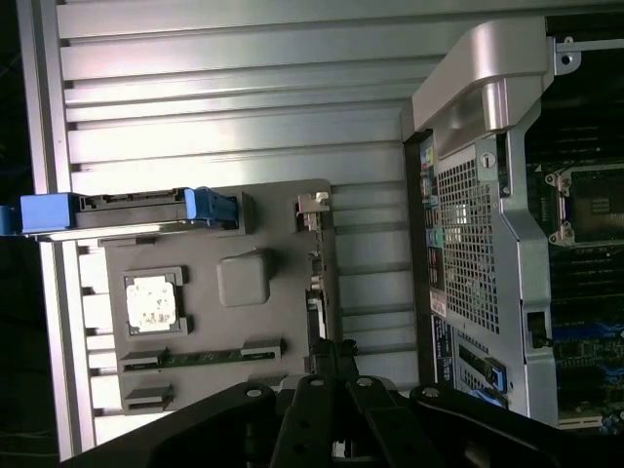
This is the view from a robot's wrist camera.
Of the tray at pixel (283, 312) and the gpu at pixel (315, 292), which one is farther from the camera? My answer is the tray.
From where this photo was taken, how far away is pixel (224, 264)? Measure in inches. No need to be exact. It's 9 in away.
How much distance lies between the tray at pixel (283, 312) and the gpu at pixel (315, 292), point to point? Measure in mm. It comes to 82 mm.
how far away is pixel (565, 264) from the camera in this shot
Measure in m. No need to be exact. Around 0.36 m.
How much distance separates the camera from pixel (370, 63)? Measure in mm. About 369 mm.
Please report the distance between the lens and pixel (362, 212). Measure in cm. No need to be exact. About 37 cm from the camera.
